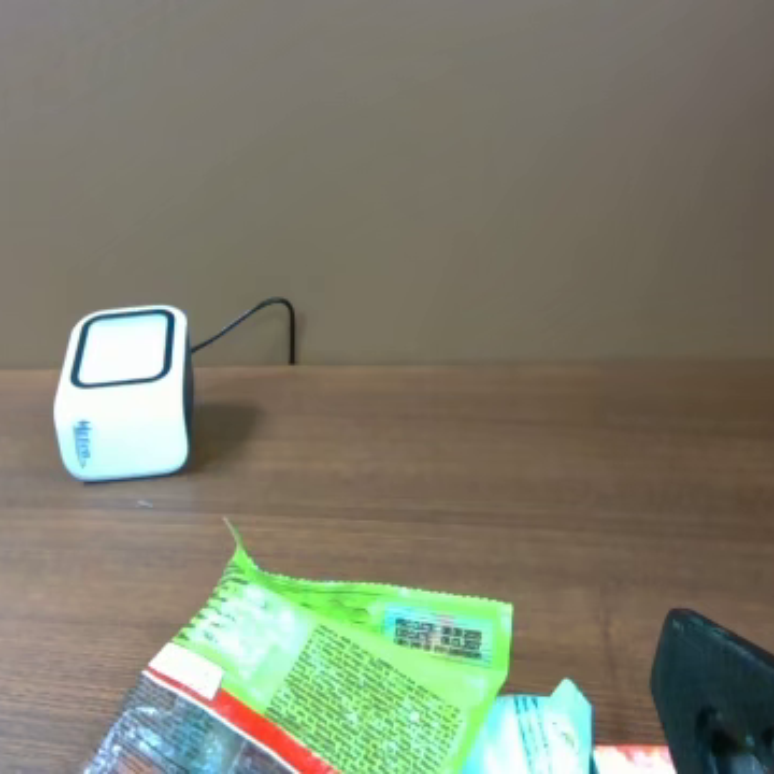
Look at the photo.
Input: How do I get my jaws over to the packet located at (321,676)? Need all three directions.
(A) 0.001 m to the right / 0.125 m down / 0.110 m forward
(B) 0.001 m to the right / 0.125 m up / 0.110 m forward
Output: A
